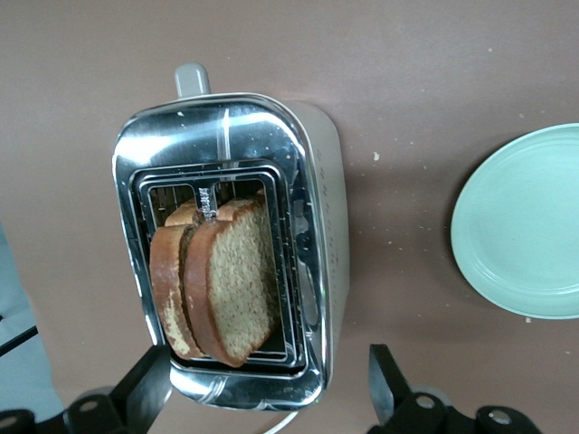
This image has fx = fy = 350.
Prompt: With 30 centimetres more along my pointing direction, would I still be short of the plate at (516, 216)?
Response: No.

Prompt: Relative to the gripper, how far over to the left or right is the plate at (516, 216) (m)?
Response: I'd say 0.242 metres right.

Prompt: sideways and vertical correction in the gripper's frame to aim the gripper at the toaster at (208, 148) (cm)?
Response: The gripper should go 4.5 centimetres left and 10.3 centimetres up.

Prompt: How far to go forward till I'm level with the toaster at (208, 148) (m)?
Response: Around 0.073 metres to go.

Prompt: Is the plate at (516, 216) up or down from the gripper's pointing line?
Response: In the gripper's frame, pointing straight at the plate at (516, 216) requires the gripper to move up.

